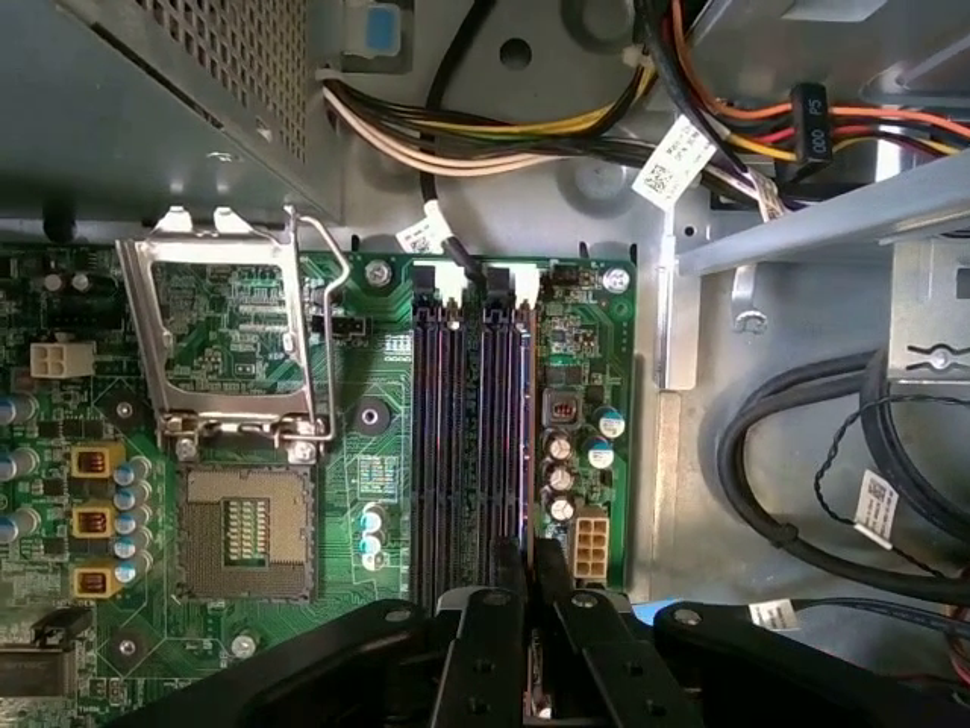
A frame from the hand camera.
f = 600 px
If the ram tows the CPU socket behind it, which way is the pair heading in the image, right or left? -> right
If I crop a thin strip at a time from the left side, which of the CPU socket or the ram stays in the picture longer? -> the ram
